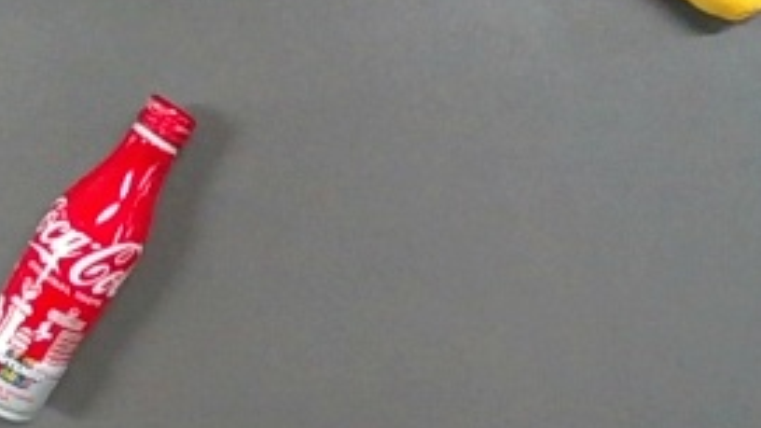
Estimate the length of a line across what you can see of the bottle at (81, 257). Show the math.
True size ≈ 5.2 cm
Edges: (36, 228), (120, 283)
Size in pixels = √((120 - 36)² + (283 - 228)²) = 100 px
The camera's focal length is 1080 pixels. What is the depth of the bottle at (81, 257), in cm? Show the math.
Distance = focal length × true size / size in pixels = 1080 × 5.2 / 100 = 56.2 cm
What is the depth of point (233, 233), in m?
0.601
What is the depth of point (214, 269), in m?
0.604
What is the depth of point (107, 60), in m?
0.588
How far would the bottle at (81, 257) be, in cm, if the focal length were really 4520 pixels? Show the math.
Distance = focal length × true size / size in pixels = 4520 × 5.2 / 100 = 235.0 cm
